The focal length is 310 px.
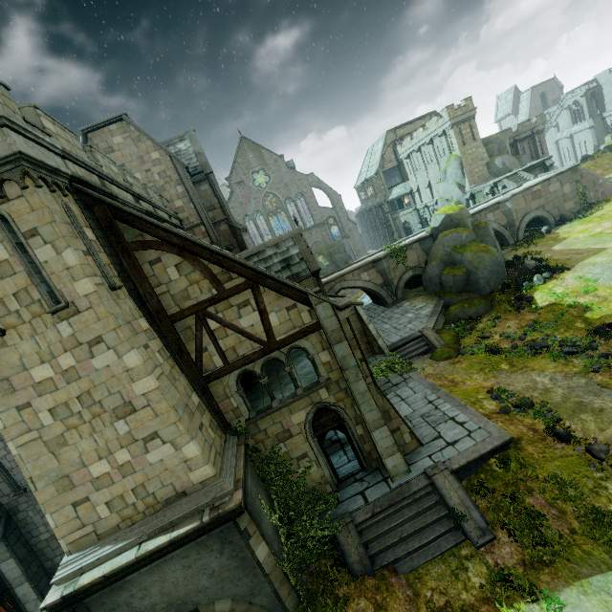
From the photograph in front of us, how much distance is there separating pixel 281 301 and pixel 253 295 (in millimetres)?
986

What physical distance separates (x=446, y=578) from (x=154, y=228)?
13.8 m

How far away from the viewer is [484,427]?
12.1 meters

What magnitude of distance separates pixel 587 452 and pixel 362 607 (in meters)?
9.11

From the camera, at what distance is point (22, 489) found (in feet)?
39.9

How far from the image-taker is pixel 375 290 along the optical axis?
97.8 ft

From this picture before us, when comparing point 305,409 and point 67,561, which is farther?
point 305,409

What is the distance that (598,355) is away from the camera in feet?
48.0

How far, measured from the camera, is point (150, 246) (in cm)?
973

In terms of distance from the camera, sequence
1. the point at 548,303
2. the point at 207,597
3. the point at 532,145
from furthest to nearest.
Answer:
1. the point at 532,145
2. the point at 548,303
3. the point at 207,597

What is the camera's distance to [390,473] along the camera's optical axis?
11445mm

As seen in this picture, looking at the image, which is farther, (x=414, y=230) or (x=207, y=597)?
(x=414, y=230)

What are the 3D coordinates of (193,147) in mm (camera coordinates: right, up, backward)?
(-9610, 13536, -26172)

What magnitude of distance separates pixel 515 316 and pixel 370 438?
601 inches

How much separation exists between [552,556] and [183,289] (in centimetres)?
1325

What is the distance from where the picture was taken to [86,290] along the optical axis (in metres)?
7.66

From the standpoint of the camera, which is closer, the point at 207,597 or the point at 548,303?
the point at 207,597

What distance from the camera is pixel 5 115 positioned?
663 cm

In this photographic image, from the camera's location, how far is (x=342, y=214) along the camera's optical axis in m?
61.7

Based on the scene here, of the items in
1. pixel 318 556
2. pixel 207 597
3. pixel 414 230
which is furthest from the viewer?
pixel 414 230

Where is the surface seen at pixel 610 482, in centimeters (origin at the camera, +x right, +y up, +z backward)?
(960, -556, -964)

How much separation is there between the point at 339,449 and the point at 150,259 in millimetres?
11389

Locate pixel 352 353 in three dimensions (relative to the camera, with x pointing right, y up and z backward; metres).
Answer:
(1.71, -1.74, -11.26)
